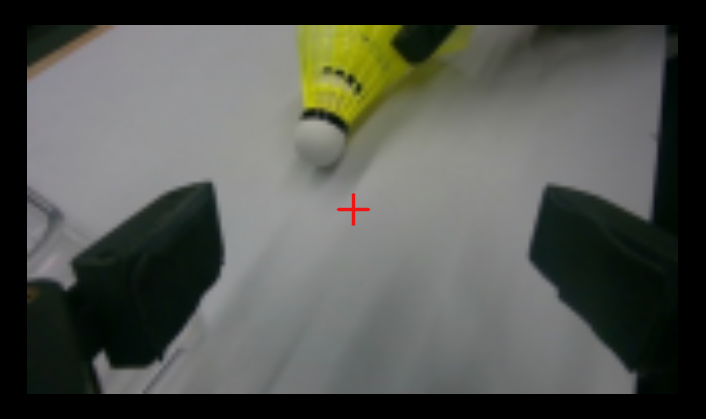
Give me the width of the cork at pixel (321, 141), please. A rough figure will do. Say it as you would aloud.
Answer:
three centimetres
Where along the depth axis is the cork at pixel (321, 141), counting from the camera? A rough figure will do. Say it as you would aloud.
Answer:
eighteen centimetres
